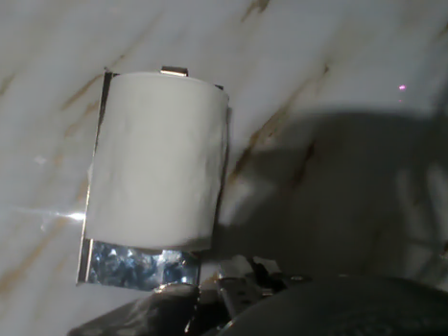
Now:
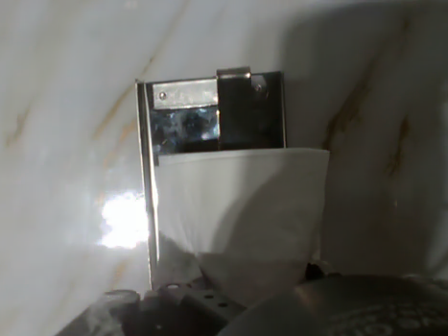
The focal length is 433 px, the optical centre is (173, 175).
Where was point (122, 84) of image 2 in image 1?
[93, 71]
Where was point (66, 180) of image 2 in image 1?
[31, 140]
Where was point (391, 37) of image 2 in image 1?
[313, 78]
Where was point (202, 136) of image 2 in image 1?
hidden
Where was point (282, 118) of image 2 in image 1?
hidden
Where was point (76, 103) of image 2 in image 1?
[53, 79]
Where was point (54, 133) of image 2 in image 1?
[29, 100]
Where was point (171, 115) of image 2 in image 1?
hidden
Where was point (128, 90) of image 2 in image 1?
[97, 76]
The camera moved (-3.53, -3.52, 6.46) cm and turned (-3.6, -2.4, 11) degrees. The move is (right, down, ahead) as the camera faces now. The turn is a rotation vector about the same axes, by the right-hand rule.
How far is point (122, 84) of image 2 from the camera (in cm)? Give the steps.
In image 1: (93, 71)
Lens distortion: small
With the camera's turn undone = (93, 71) rotated by (3.6, 2.4, -11) degrees = (89, 59)
Parallax in x = 89 - 122 = -33 px
Pixels from centre = 89 - 173 = -84 px
Depth = (focal length * move right - pixels from centre * move ahead) / parallax = (433 * (-3.53) - (-84) * 6.46) / (-33) = (-1528.49 - (-542.64)) / (-33) = -985.85 / (-33) = 29.9 cm
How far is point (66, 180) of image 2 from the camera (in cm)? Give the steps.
In image 1: (31, 140)
Lens distortion: small
With the camera's turn undone = (31, 140) rotated by (3.6, 2.4, -11) degrees = (43, 139)
Parallax in y = 139 - 180 = -41 px
Pixels from centre = 139 - 175 = -36 px
Depth = (focal length * move down - pixels from centre * move ahead) / parallax = (433 * (-3.52) - (-36) * 6.46) / (-41) = (-1524.16 - (-232.56)) / (-41) = -1291.6 / (-41) = 31.5 cm
